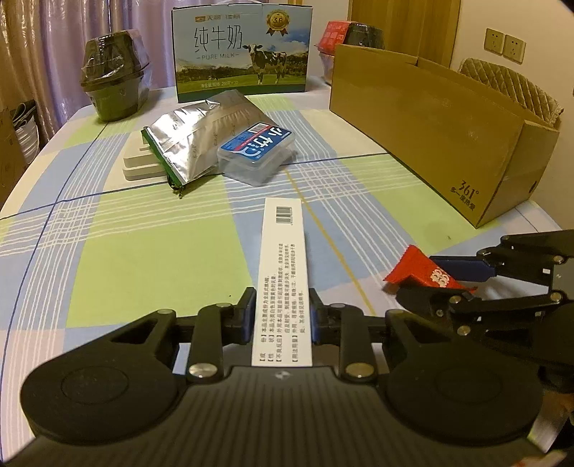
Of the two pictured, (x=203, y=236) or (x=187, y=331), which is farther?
(x=203, y=236)

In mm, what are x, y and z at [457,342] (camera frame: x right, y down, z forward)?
(53, 34, 63)

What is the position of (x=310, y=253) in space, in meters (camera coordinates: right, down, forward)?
(0.022, 0.019, 0.207)

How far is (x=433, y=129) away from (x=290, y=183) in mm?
178

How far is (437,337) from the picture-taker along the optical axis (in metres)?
0.07

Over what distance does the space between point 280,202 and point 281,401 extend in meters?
0.14

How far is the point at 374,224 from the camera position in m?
0.23

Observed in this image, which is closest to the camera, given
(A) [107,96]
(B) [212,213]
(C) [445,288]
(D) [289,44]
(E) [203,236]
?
(C) [445,288]

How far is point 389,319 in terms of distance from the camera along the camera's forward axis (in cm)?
8.8

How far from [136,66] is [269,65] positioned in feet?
0.86

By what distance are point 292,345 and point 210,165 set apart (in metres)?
0.22

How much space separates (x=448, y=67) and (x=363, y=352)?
115.6 cm

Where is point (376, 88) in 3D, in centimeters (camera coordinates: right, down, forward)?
(13.2, -19.6, 32.3)

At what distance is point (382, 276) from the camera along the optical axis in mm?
191

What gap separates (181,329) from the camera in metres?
0.09

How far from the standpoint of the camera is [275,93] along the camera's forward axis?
20.38 inches

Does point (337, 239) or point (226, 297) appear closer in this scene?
point (226, 297)

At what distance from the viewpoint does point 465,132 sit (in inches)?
8.53

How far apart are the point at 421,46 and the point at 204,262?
0.98 metres

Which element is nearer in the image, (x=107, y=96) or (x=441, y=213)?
(x=441, y=213)

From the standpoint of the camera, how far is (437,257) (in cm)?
17.8

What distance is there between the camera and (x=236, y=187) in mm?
270

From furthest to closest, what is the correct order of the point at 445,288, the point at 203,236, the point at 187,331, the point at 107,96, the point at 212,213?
the point at 107,96 > the point at 212,213 > the point at 203,236 > the point at 445,288 > the point at 187,331
